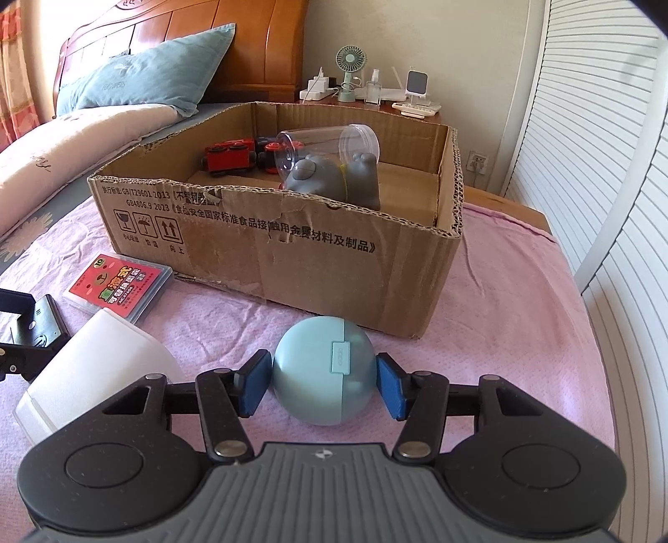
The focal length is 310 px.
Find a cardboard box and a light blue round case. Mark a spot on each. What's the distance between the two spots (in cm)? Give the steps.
Cardboard box: at (318, 255), depth ≈ 15.1 cm
Light blue round case: at (325, 357), depth ≈ 11.7 cm
Gap in the image plane ≈ 4.2 cm
Depth gap = 15.1 − 11.7 = 3.4 cm
Total distance = √(gap in the image plane² + depth gap²) = √(4.2² + 3.4²) = 5.4 cm
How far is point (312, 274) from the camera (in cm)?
16.1
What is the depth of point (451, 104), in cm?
95.5
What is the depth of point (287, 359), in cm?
11.9
